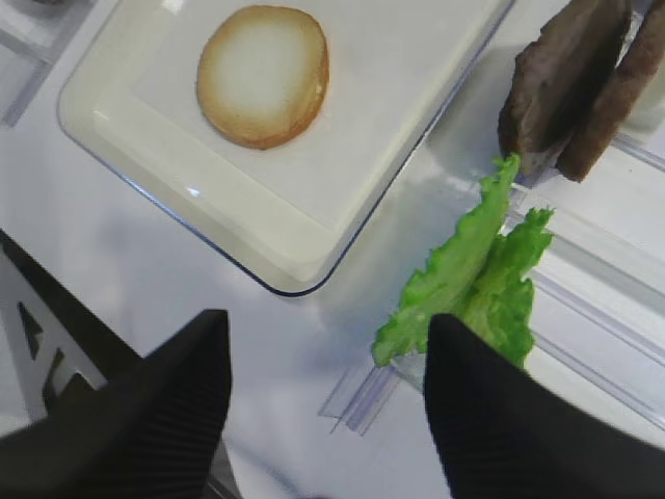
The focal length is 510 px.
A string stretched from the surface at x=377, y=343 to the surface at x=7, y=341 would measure 40.8 centimetres.
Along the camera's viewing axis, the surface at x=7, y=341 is 46.4 centimetres out.
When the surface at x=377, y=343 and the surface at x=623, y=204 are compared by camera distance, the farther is the surface at x=623, y=204.
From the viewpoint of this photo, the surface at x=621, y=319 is 27.5 centimetres away.
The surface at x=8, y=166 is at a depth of 41.4 centimetres.
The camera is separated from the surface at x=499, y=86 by 31.2 centimetres.
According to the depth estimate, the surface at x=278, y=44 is 33.8 centimetres from the camera.
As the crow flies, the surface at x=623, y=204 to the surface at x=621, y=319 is 6.3 centimetres.
